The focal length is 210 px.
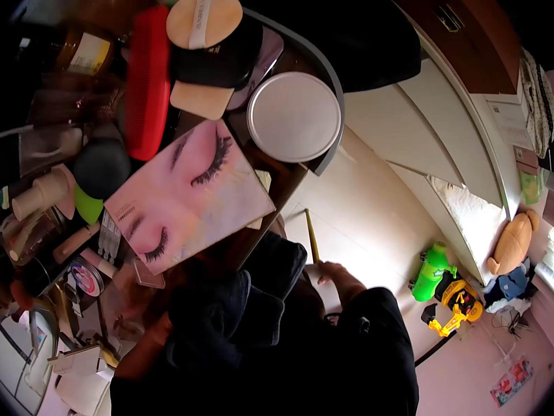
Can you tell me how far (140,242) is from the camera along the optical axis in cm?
21.1

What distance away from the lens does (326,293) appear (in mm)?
733

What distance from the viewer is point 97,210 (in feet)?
0.606

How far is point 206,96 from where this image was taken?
0.164 m

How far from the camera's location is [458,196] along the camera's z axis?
2.059ft

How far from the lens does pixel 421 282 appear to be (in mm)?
1193

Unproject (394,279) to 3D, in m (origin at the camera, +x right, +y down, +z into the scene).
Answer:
(0.892, 0.540, 1.378)

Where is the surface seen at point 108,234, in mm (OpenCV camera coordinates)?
(-226, 35, 219)

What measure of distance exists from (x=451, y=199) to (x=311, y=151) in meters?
0.784

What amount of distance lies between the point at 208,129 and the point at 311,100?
0.096 metres

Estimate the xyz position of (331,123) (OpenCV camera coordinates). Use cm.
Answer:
(4.8, -7.5, 17.6)

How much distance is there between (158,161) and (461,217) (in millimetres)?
1037

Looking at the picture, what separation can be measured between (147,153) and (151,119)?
0.034m

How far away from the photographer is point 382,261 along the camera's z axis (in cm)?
132.9

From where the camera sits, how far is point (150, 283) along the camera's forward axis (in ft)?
0.818

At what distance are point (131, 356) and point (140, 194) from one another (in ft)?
0.972

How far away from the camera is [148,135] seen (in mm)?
172
